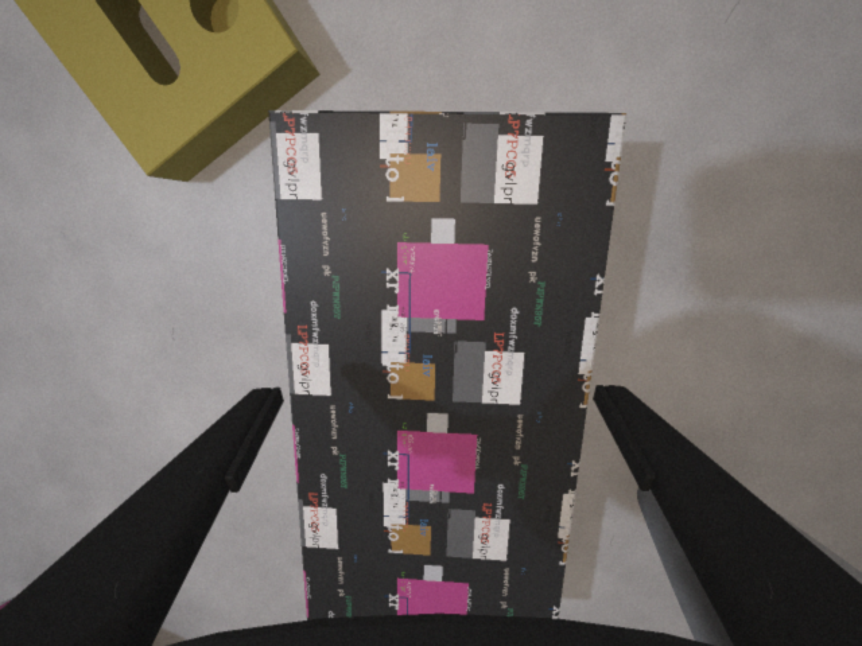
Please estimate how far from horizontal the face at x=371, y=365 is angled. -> 0°
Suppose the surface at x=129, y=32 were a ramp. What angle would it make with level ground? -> 90°
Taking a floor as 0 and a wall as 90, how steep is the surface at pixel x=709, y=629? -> 84°
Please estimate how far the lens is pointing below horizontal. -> 75°
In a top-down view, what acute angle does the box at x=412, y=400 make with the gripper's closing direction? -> 88°
